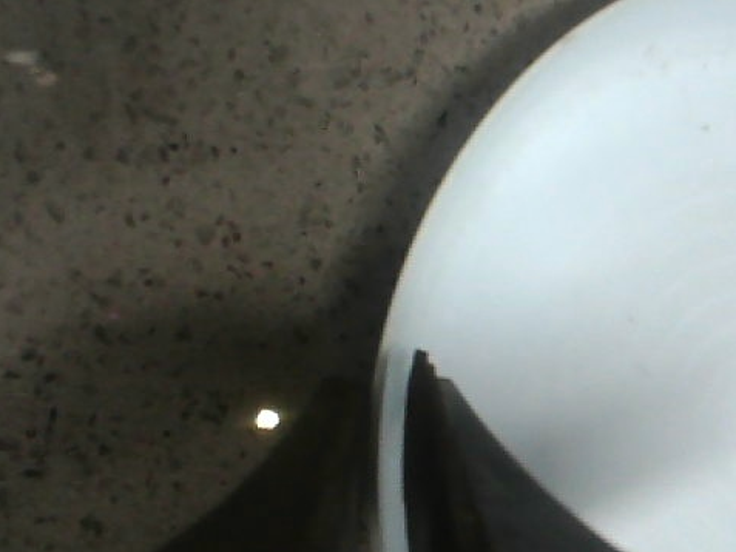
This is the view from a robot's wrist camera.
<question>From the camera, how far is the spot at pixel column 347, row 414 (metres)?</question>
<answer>0.106</answer>
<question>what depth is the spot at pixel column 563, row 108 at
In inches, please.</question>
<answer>5.9</answer>
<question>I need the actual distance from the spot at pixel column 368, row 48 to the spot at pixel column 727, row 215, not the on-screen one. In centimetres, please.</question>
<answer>8.7</answer>
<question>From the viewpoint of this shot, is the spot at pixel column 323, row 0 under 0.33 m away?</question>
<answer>Yep.</answer>
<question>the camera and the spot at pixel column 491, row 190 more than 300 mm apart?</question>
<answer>Nope.</answer>
